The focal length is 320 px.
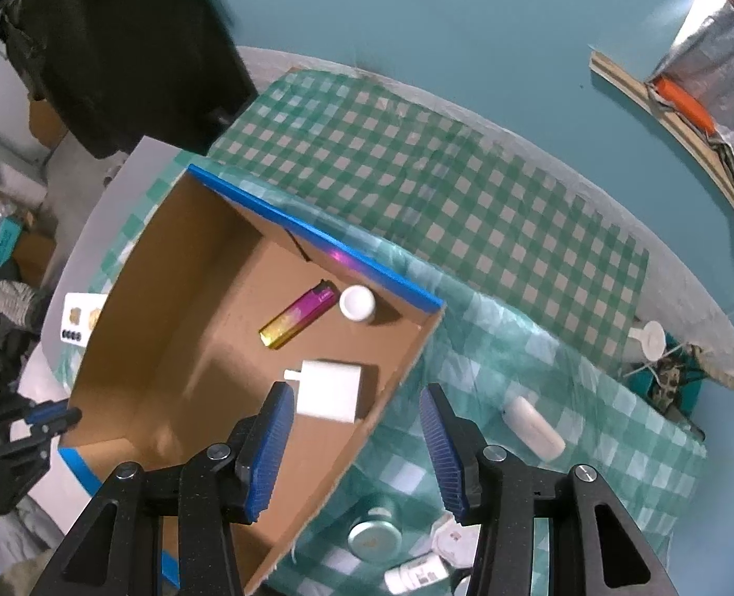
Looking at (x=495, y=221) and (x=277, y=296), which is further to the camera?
(x=495, y=221)

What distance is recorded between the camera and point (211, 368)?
0.292 m

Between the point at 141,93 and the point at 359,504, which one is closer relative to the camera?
the point at 359,504

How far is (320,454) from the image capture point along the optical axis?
26.9 cm

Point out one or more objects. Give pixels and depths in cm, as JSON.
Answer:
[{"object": "phone", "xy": [79, 320], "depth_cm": 31.1}, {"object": "cardboard box", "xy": [123, 296], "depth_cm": 21.5}]

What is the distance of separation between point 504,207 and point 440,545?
0.653m

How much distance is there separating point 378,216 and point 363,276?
0.468 m

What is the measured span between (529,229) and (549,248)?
64 millimetres

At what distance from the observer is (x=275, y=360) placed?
290 mm

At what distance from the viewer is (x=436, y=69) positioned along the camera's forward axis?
1.934 ft

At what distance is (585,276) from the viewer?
0.616 meters

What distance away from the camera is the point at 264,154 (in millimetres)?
740

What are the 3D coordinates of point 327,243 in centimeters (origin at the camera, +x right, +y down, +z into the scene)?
(-2.5, -3.4, 19.7)

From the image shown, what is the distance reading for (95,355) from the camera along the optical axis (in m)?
0.203

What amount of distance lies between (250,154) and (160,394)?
665 mm

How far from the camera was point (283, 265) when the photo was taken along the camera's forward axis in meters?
0.308

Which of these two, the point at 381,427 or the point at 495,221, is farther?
the point at 495,221

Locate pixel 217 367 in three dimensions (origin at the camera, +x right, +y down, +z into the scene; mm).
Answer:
(-149, 69, 292)
